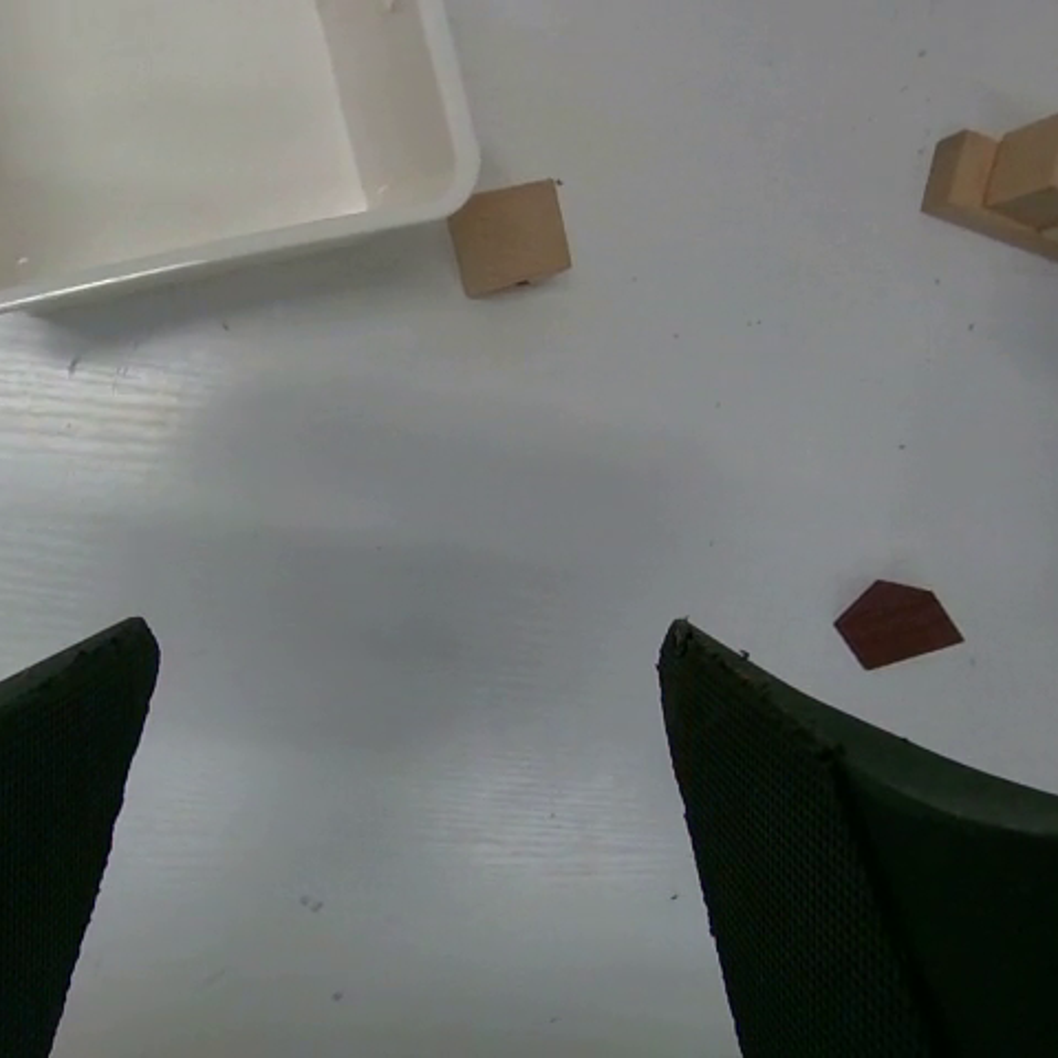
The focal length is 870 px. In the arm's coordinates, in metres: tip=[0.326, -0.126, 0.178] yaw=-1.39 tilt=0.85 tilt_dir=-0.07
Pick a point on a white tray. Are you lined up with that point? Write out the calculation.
White tray: at (42, 153)
Where the gripper would land if lowered vertically: (293, 551)
Gap right in the picture: about -0.079 m
Gap up in the picture: about 0.127 m
Picture right, in the arm's axes = (cos(yaw), sin(yaw)) = (cos(-1.39), sin(-1.39)) = (0.180, -0.984)
Picture up, in the arm's axes = (-sin(yaw), cos(yaw)) = (0.984, 0.180)
Move = gap right * picture right + gap up * picture up = -0.079 * (0.180, -0.984) + 0.127 * (0.984, 0.180) = (0.111, 0.101) m
Goal = tip + move = (0.326, -0.126) + (0.111, 0.101) = (0.437, -0.025) m
Length of the move = sqrt(0.111^2 + 0.101^2) = 0.150 m
Lined up (within 0.02 m)? 0.150 >= 0.02, so no
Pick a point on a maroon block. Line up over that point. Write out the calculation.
Maroon block: at (900, 622)
Where the gripper would land if lowered vertically: (293, 551)
Gap right in the picture: about 0.247 m
Gap up in the picture: about -0.031 m
Picture right, in the arm's axes = (cos(yaw), sin(yaw)) = (cos(-1.39), sin(-1.39)) = (0.180, -0.984)
Picture up, in the arm's axes = (-sin(yaw), cos(yaw)) = (0.984, 0.180)
Move = gap right * picture right + gap up * picture up = 0.247 * (0.180, -0.984) + (-0.031) * (0.984, 0.180) = (0.014, -0.249) m
Goal = tip + move = (0.326, -0.126) + (0.014, -0.249) = (0.340, -0.375) m
Length of the move = sqrt(0.014^2 + (-0.249)^2) = 0.249 m
Lined up before moving (within 0.02 m)? 0.249 >= 0.02, so no
